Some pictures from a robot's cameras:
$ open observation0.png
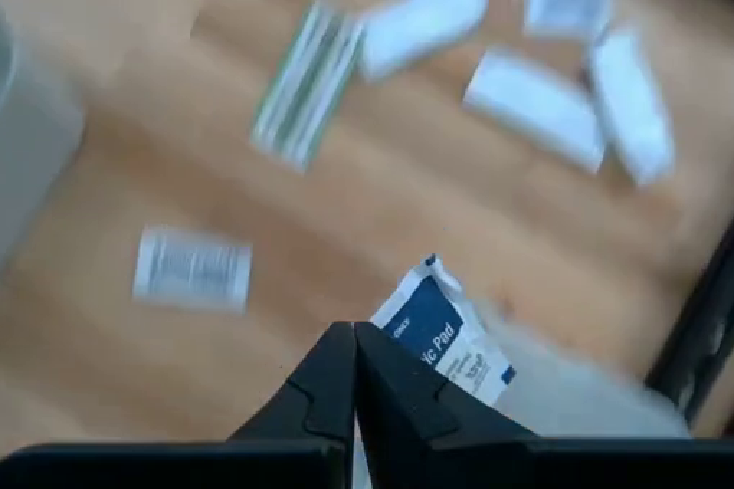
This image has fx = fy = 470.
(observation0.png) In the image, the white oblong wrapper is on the right.
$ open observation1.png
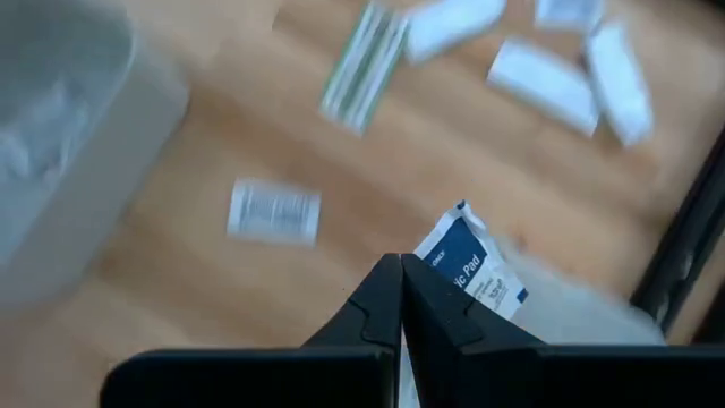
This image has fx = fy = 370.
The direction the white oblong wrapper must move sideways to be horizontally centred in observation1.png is left.
